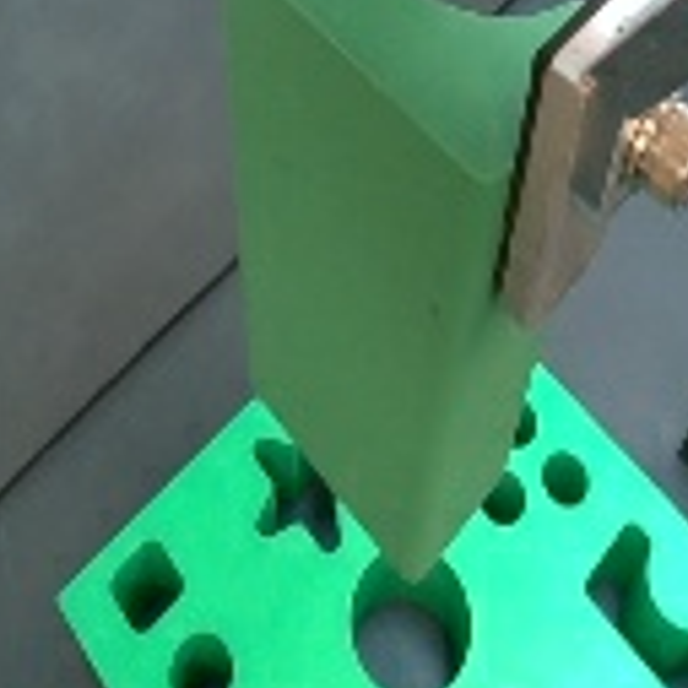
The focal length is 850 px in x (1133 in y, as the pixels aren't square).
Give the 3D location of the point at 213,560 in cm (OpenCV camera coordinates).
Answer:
(-5.8, 7.2, 38.2)

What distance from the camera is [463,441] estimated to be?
0.166 metres

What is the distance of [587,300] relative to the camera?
0.505m

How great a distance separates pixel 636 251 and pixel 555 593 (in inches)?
8.22

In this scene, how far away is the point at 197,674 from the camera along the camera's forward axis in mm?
384

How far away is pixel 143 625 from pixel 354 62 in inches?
12.92

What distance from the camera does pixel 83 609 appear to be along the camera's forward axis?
37.2 centimetres

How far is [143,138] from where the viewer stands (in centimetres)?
46.7

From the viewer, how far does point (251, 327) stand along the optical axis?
19.9cm

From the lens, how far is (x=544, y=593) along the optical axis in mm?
378

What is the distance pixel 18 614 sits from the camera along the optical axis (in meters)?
0.420

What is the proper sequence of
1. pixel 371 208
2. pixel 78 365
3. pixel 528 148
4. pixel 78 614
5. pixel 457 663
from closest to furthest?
pixel 528 148 < pixel 371 208 < pixel 78 614 < pixel 457 663 < pixel 78 365

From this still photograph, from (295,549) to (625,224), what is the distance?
0.276 m

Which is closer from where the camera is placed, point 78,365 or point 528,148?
point 528,148

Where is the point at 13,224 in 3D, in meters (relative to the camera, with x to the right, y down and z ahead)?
(-0.169, -0.046, 0.430)

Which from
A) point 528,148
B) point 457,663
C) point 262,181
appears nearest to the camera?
point 528,148

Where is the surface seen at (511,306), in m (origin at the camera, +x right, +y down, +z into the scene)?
(0.026, -0.005, 0.131)

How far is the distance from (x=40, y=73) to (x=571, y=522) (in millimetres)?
311

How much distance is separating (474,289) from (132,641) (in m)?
0.278

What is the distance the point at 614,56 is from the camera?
10.6 centimetres

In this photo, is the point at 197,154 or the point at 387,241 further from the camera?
the point at 197,154

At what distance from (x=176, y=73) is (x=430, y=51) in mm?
372

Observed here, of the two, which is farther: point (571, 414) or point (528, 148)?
point (571, 414)
